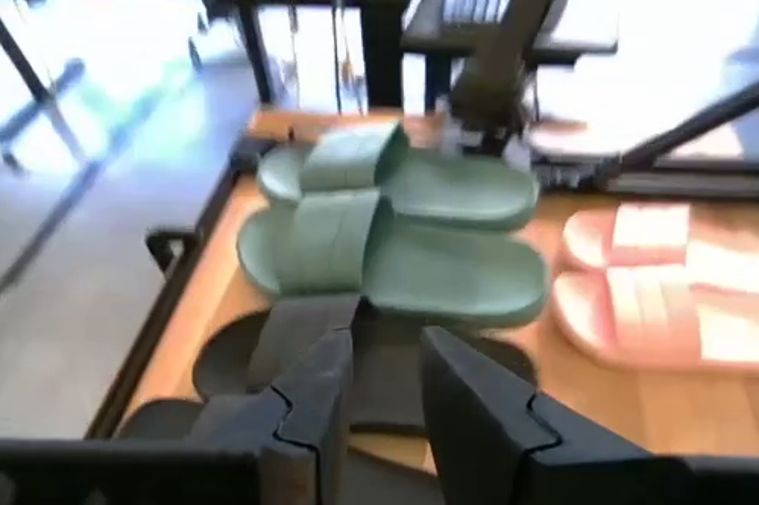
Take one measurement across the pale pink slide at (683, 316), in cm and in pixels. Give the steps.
Physical size ≈ 10.1 cm
Edges: (682, 368), (685, 268)
Apparent size = sqrt((685 - 682)^2 + (368 - 268)^2) = 100 px
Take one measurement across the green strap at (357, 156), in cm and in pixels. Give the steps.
Physical size ≈ 9.9 cm
Edges: (303, 163), (403, 151)
Apparent size = sqrt((403 - 303)^2 + (163 - 151)^2) = 101 px
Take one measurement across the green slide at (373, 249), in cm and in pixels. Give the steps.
Physical size ≈ 25.1 cm
Edges: (242, 230), (546, 275)
Apparent size = sqrt((546 - 242)^2 + (275 - 230)^2) = 307 px
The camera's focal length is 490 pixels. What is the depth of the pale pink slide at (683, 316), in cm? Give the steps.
Distance from the camera = focal length * physical size / apparent size = 490 * 10.1 / 100 = 49.5 cm
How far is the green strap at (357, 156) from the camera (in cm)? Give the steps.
Distance from the camera = focal length * physical size / apparent size = 490 * 9.9 / 101 = 48.0 cm
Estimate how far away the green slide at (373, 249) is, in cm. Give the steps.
Distance from the camera = focal length * physical size / apparent size = 490 * 25.1 / 307 = 40.1 cm
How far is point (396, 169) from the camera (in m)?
0.473
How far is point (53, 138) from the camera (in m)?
2.498
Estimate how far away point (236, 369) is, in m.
0.353
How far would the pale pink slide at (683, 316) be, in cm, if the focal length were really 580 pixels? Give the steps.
Distance from the camera = focal length * physical size / apparent size = 580 * 10.1 / 100 = 58.6 cm
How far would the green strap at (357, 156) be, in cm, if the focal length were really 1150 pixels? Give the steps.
Distance from the camera = focal length * physical size / apparent size = 1150 * 9.9 / 101 = 112.7 cm
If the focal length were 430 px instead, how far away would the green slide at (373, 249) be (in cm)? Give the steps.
Distance from the camera = focal length * physical size / apparent size = 430 * 25.1 / 307 = 35.2 cm
